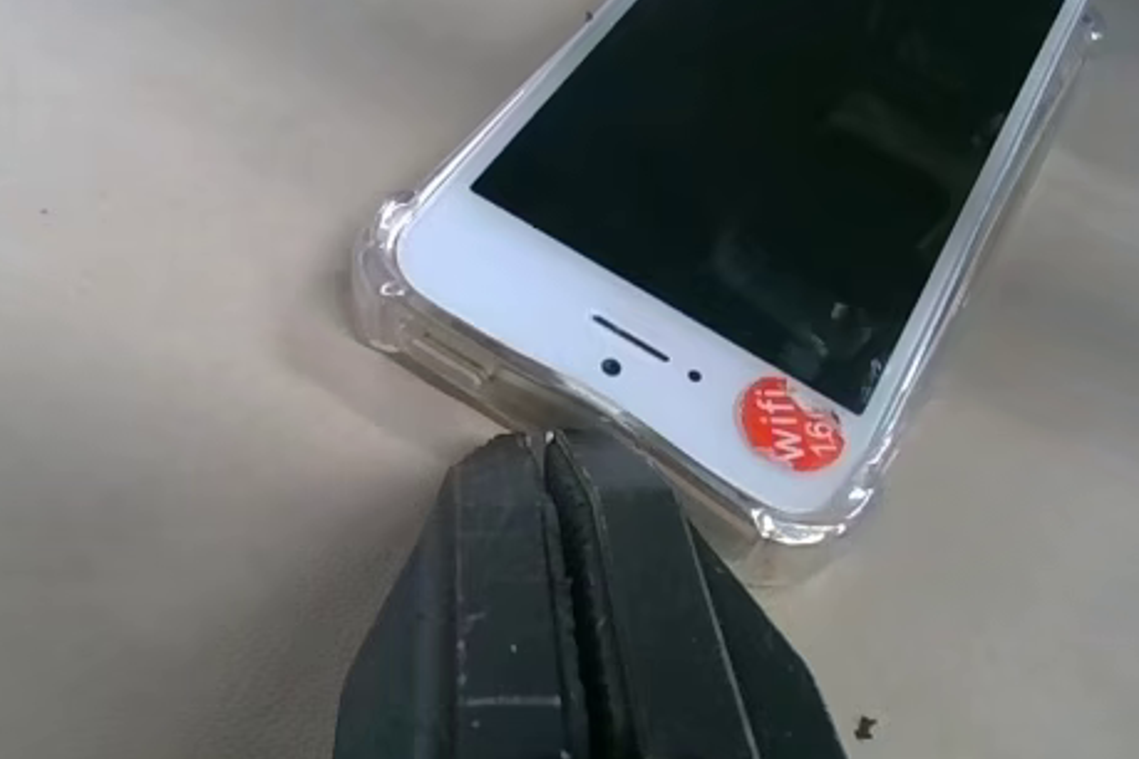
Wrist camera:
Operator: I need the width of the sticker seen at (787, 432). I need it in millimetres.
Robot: The sticker seen at (787, 432): about 12 mm.
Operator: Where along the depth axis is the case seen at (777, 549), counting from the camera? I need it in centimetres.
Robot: About 9.9 cm from the camera.
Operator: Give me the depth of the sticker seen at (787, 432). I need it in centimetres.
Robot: It's roughly 10.3 cm from the lens.
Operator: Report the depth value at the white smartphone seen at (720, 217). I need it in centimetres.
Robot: Around 11.7 cm.
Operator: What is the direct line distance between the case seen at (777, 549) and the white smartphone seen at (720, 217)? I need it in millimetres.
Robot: I get 41 mm.
